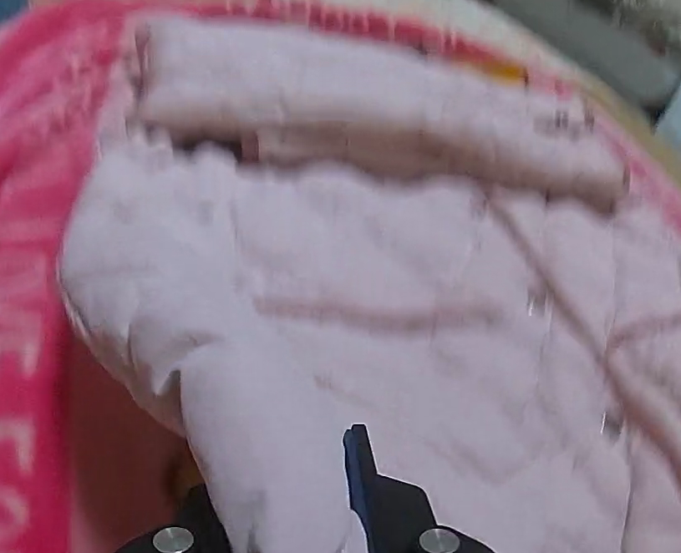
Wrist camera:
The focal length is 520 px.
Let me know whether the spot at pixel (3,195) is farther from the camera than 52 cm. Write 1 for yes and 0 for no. 0
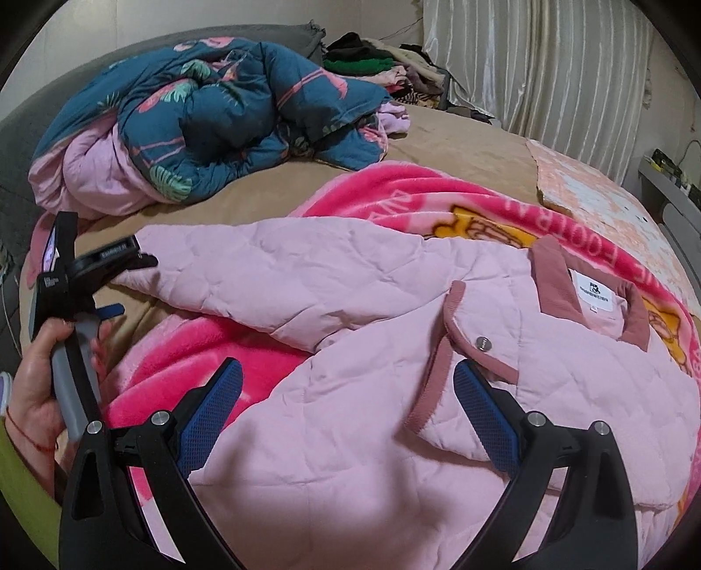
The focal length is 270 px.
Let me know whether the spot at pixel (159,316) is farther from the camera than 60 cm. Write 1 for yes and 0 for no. 0
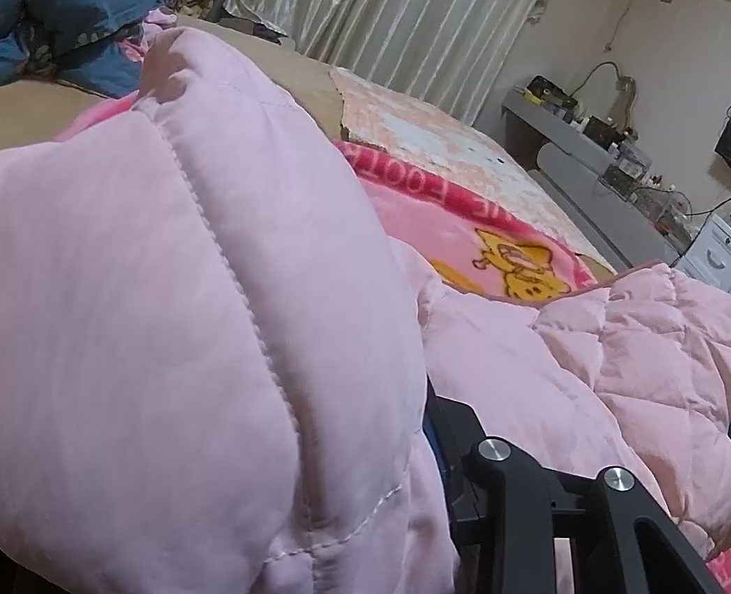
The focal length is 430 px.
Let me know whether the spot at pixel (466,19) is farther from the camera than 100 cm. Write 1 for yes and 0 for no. 1
